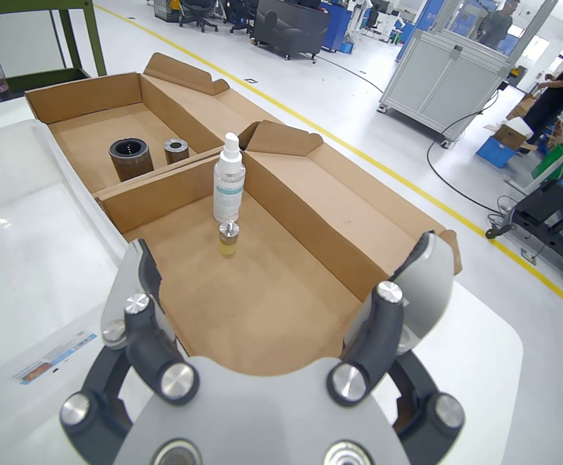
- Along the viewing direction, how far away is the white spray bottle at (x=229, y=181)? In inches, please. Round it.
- approx. 11 inches
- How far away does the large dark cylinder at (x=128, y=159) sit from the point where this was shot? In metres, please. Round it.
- approx. 0.30 metres
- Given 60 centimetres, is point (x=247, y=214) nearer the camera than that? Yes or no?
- yes
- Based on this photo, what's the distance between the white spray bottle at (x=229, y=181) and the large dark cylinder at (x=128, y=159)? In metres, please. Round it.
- approx. 0.15 metres
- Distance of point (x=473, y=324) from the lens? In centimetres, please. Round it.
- approx. 35 centimetres
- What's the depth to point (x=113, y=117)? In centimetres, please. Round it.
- approx. 45 centimetres
